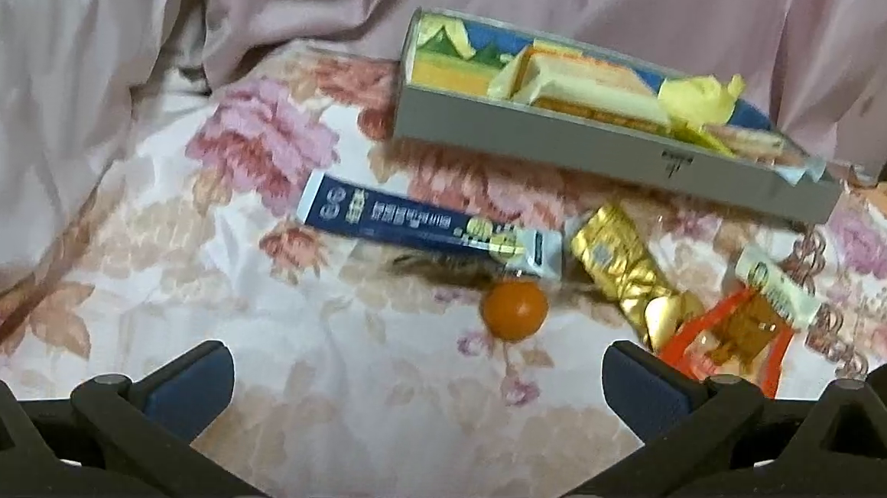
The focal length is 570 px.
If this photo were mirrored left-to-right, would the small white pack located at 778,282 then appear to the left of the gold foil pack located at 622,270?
yes
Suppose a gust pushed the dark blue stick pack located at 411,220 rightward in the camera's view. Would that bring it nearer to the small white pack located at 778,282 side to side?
yes
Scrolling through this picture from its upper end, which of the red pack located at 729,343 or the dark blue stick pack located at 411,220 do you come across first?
the dark blue stick pack
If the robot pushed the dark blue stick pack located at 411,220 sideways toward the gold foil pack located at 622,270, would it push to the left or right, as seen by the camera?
right
